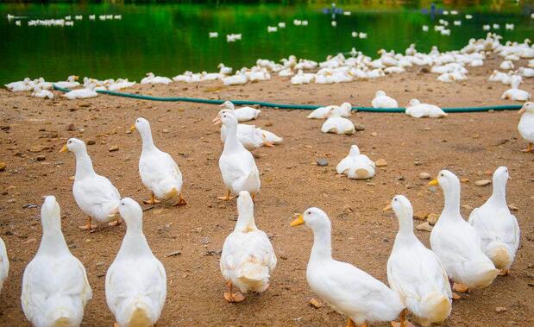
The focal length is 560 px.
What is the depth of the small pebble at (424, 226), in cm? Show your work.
Endpoints: (415, 225), (432, 228)
True span: about 15.7 cm
Apparent span = sqrt((432 - 415)^2 + (228 - 225)^2) = 17 px
Depth = focal length * true span / apparent span = 560 * 15.7 / 17 = 517.2 cm
